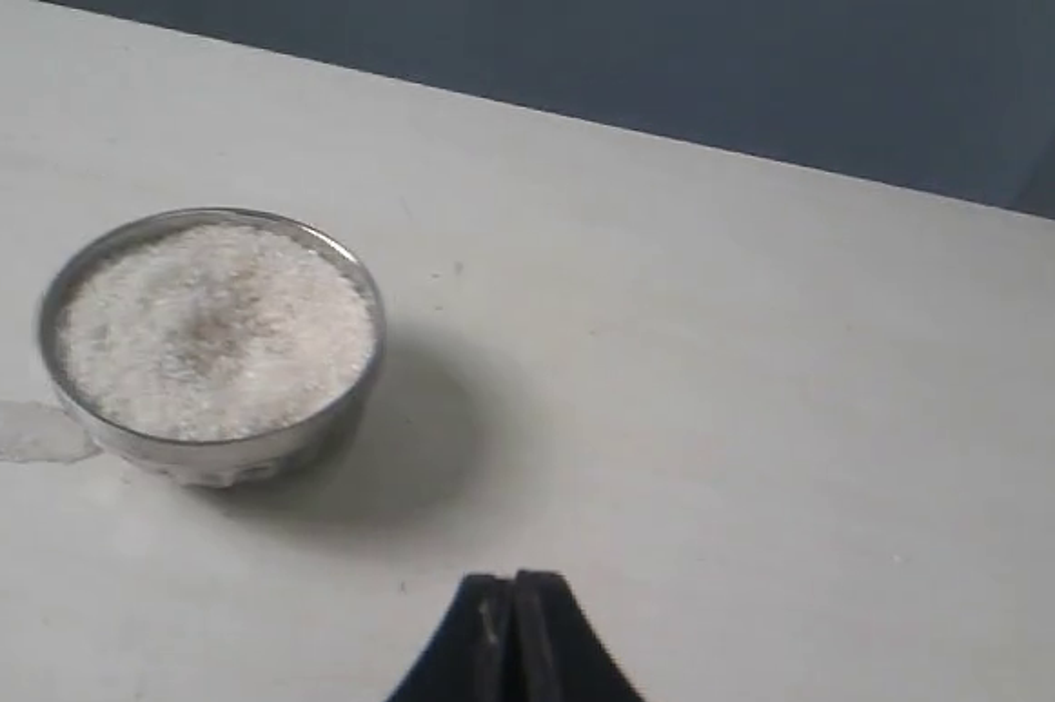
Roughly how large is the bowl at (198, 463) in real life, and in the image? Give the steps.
Actual span ~ 13.2 cm
Edge pixels: (40, 347), (384, 347)
Span in pixels = 384 - 40 = 344 px
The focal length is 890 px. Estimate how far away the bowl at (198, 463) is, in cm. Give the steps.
Depth = focal length * actual span / span in pixels = 890 * 13.2 / 344 = 34.2 cm
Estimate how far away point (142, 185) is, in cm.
51.7
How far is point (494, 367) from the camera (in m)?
0.468
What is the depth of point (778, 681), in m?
0.379
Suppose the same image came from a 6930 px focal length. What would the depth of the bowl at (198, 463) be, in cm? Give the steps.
Depth = focal length * actual span / span in pixels = 6930 * 13.2 / 344 = 265.9 cm
